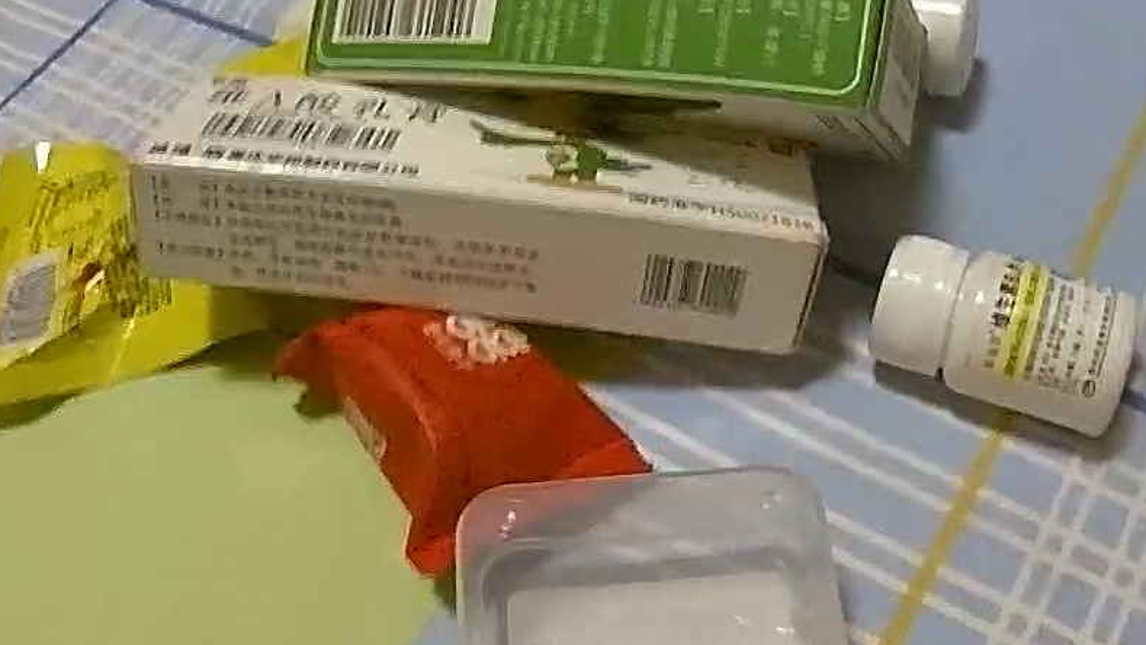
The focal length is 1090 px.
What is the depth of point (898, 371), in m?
0.207
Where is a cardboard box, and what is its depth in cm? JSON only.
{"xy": [283, 185], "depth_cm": 18.0}
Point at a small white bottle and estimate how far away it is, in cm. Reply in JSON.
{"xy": [1017, 336], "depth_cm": 18.4}
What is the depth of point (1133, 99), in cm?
23.9
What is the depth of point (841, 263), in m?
0.220
